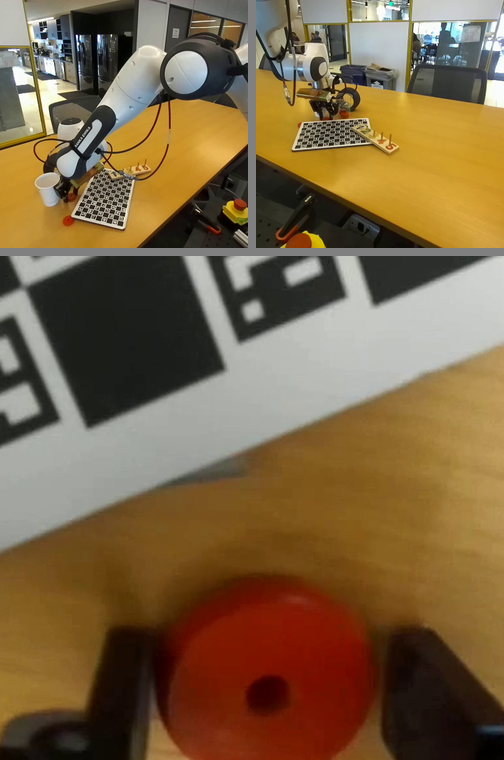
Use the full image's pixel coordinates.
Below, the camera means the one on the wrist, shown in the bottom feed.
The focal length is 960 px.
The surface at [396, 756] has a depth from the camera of 16.8 cm.
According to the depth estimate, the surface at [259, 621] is 15.6 cm from the camera.
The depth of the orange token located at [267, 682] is 16.5 cm.
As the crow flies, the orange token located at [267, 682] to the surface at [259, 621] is 1.4 cm.
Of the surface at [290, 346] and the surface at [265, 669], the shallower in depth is the surface at [290, 346].
